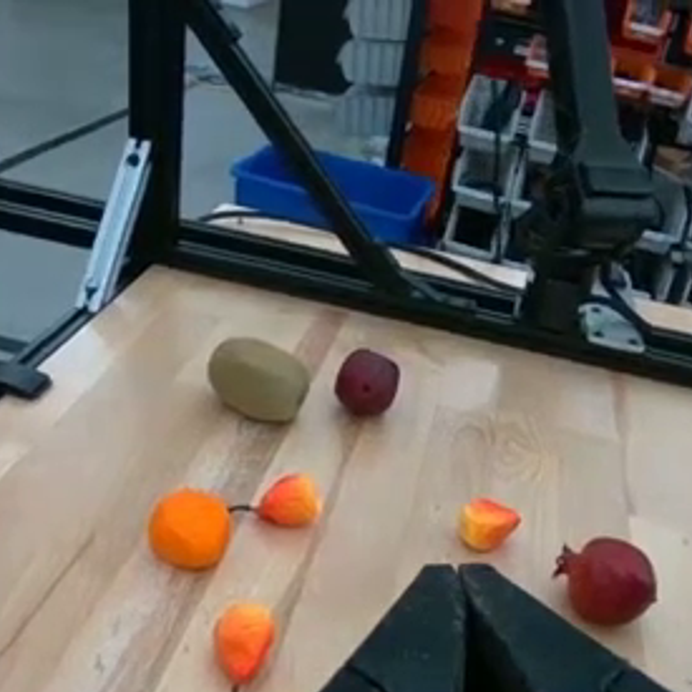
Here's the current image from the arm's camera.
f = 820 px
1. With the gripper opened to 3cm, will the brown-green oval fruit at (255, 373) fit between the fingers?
no
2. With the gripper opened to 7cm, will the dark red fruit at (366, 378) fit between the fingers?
yes
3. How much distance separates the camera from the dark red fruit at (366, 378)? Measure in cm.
around 56.5cm
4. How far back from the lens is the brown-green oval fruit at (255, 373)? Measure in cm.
around 54.2cm
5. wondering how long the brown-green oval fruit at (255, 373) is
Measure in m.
around 0.070m
